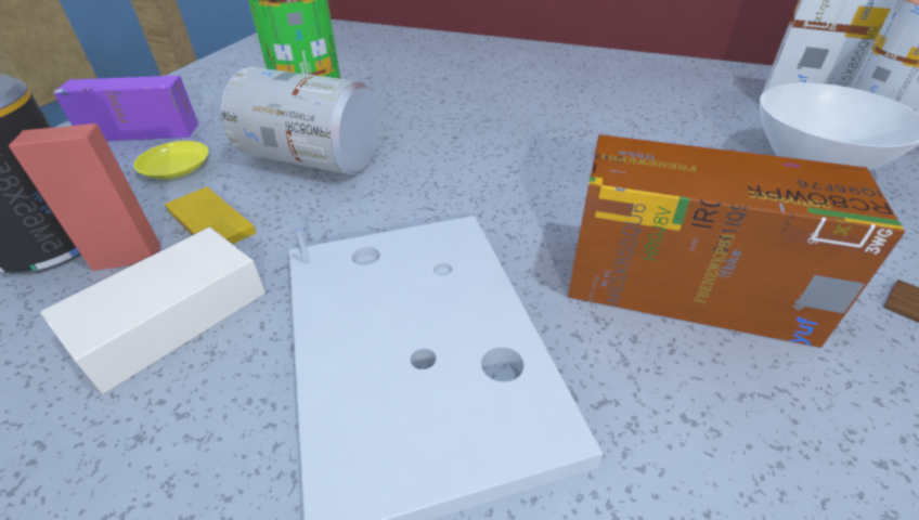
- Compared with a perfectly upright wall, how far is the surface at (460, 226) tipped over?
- ~90 degrees
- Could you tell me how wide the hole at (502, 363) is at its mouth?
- ~2.2 centimetres
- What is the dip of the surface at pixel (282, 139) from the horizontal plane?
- ~87 degrees
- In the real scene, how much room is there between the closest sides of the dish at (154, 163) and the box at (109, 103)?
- ~2.7 centimetres
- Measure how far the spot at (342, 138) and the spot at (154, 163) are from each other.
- ~18.7 centimetres
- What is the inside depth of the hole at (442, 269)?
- ~0.4 centimetres
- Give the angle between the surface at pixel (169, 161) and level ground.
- ~0 degrees
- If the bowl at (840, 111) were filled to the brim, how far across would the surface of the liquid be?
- ~11.0 centimetres
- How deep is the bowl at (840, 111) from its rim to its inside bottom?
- ~4.8 centimetres
